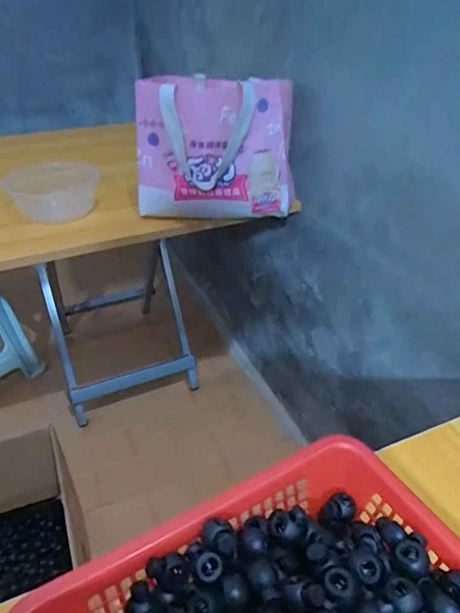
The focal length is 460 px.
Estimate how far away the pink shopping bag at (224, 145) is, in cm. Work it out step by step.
Endpoints: (136, 145), (289, 145)
Physical span ≈ 23.5 cm
Span in the image = 289 - 136 = 153 px
Depth = focal length × physical span / span in the image = 460 × 23.5 / 153 = 70.7 cm
